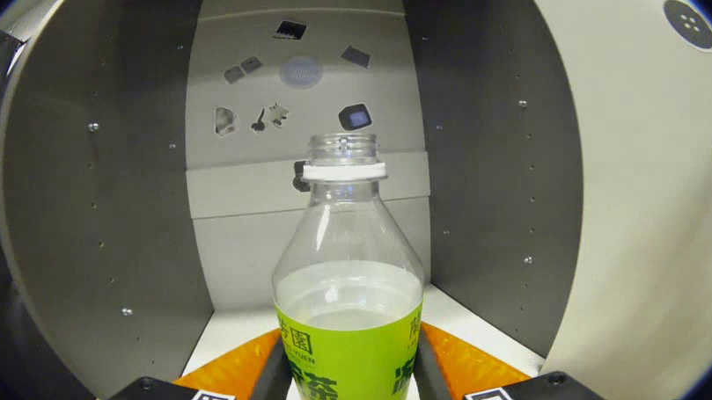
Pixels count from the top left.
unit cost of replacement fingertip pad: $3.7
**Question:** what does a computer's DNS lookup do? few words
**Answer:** Turns domain names into IP addresses

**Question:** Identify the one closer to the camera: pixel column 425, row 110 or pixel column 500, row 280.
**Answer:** pixel column 500, row 280

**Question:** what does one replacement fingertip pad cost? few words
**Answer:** $3.7 each

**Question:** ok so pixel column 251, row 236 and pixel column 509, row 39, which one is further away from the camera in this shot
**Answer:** pixel column 251, row 236

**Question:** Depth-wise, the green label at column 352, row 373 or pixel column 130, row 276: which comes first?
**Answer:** the green label at column 352, row 373

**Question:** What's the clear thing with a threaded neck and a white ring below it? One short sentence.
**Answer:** It's a plastic drink bottle with its cap off.

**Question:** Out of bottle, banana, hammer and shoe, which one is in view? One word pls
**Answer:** Bottle

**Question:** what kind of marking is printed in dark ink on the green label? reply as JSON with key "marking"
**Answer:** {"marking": "Chinese characters"}

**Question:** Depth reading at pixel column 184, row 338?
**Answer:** 0.236 m

